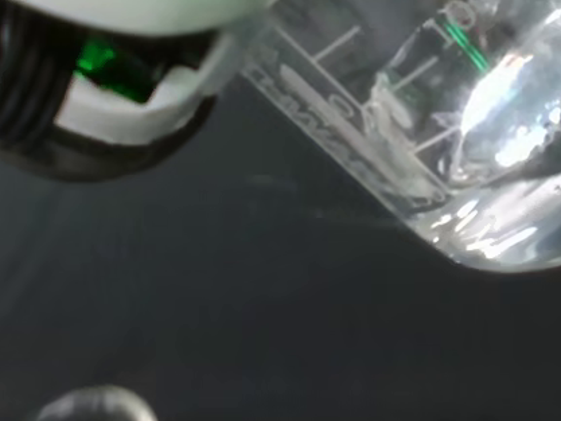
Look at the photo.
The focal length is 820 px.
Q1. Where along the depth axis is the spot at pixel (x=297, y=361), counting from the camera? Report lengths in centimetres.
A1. Looks like 32.7 centimetres.

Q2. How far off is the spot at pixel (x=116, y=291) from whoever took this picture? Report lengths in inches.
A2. Close to 16.5 inches.

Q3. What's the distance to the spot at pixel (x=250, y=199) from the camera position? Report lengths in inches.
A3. The spot at pixel (x=250, y=199) sits about 16.4 inches away.

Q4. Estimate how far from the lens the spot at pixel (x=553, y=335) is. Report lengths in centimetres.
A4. The depth is 28.0 centimetres.

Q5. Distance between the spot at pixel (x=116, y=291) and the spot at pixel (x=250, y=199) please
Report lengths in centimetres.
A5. About 8.4 centimetres.

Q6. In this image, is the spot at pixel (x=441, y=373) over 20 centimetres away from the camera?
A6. Yes.

